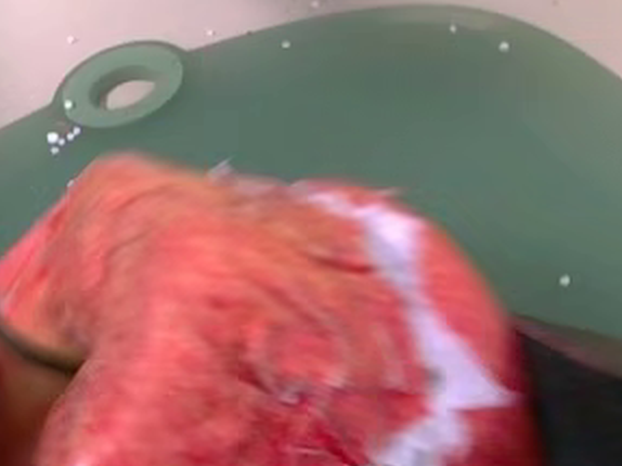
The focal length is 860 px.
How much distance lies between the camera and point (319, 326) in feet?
0.271

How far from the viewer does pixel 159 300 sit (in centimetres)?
8.2

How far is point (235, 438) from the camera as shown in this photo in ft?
0.253

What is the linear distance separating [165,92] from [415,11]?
6.5 cm

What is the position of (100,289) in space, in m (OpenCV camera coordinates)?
(-0.023, 0.006, 0.090)

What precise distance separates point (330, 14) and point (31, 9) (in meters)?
0.092

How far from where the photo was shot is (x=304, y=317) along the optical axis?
8.3 cm

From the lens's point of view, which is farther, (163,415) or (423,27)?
(423,27)

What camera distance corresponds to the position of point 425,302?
0.289 feet

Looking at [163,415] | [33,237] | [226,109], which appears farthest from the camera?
[226,109]

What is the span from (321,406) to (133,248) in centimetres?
2.8

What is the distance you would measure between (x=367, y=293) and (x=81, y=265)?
32mm

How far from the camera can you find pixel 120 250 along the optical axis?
0.093 metres

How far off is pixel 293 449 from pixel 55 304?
1.30 inches

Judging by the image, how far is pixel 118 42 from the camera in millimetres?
234

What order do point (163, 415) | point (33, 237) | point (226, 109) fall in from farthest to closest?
point (226, 109) → point (33, 237) → point (163, 415)

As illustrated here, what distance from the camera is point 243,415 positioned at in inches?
3.06

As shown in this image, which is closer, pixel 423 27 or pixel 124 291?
pixel 124 291

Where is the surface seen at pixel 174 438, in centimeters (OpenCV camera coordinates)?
(-1.2, 1.9, 7.6)

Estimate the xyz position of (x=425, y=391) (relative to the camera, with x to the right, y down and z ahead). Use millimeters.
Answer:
(11, 15, 83)

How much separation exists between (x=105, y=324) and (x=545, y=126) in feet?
0.430

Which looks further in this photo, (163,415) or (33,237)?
(33,237)

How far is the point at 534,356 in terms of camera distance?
3.66 inches
